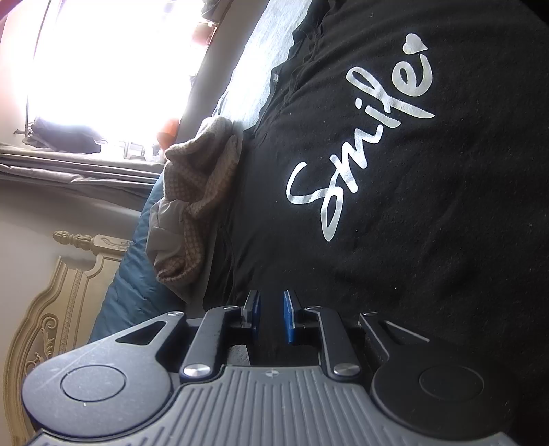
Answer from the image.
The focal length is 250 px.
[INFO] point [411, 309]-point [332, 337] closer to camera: Point [332, 337].
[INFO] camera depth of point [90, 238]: 124.1 centimetres.
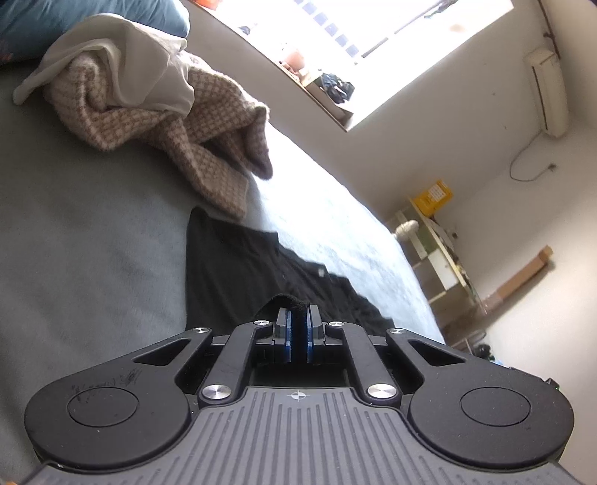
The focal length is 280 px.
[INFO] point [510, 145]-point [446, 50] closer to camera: Point [446, 50].
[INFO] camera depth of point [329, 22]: 162.0 centimetres.
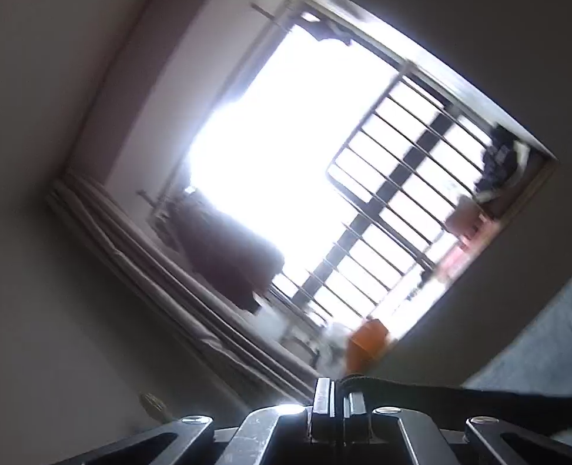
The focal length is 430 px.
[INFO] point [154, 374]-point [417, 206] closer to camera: Point [154, 374].
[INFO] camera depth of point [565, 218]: 141.1 centimetres.
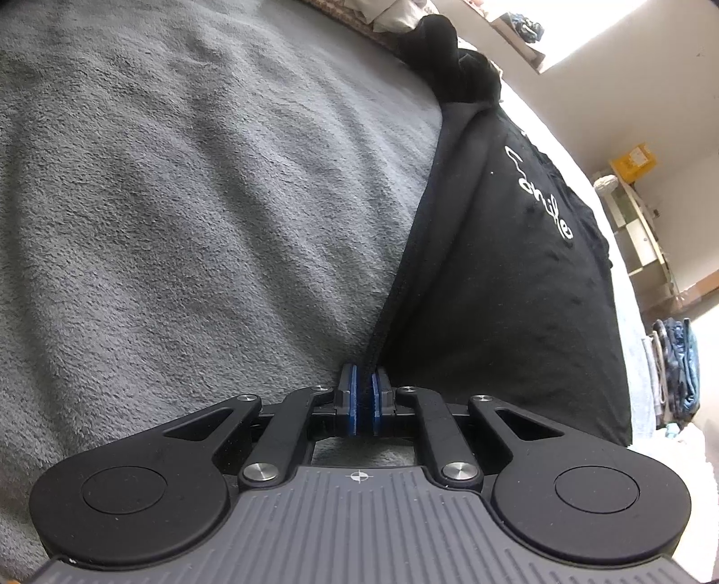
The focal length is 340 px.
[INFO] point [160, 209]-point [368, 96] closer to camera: Point [160, 209].
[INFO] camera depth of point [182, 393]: 11.2 centimetres.
